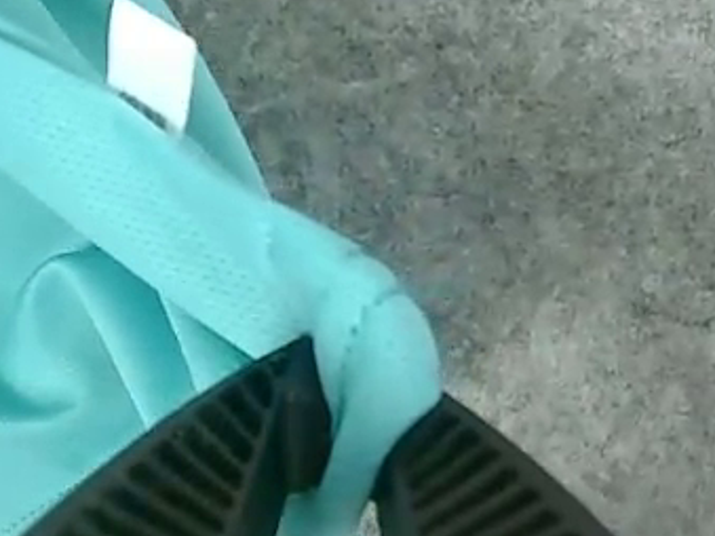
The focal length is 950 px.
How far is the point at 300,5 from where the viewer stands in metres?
0.236

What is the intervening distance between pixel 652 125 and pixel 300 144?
94 millimetres

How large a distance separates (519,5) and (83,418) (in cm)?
14.6

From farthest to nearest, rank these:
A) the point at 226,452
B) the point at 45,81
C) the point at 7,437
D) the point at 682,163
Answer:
1. the point at 682,163
2. the point at 7,437
3. the point at 45,81
4. the point at 226,452

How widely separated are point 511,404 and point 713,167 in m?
0.085

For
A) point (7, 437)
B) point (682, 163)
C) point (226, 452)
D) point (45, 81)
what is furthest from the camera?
point (682, 163)

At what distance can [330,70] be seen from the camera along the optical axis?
24.0cm

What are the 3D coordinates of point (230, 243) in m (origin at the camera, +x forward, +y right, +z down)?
(0.146, -0.019, -0.004)

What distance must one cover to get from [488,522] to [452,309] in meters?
0.157

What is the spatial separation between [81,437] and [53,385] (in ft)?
0.045

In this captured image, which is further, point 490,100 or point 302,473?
point 490,100

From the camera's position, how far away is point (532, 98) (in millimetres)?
245

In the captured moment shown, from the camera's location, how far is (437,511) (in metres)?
0.103

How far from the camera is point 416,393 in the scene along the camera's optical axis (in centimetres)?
12.0

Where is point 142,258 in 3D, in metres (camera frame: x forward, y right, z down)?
(0.155, -0.034, -0.002)

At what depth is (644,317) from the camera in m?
0.260

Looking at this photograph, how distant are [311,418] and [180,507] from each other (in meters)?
0.027

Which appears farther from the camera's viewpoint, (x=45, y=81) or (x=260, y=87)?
(x=260, y=87)

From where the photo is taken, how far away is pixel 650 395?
0.870 feet

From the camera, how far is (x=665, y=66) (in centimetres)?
24.6

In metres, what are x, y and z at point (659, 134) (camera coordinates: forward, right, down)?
(0.250, 0.081, -0.036)

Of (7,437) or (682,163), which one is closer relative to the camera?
(7,437)

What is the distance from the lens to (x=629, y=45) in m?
0.244
